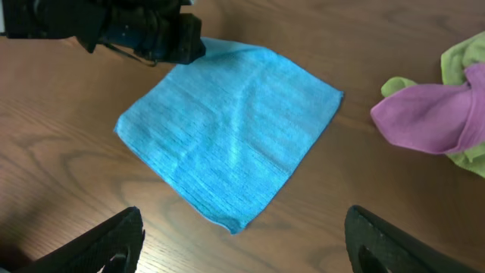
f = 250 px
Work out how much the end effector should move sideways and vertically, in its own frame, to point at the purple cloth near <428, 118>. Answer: 27.1 centimeters to the right, then 5.3 centimeters down
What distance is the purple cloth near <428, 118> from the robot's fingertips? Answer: 37.9 centimeters
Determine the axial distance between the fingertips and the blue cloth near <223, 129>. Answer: 31.4 centimeters
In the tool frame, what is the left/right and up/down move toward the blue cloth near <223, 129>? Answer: 3.1 centimeters to the left, then 9.3 centimeters down
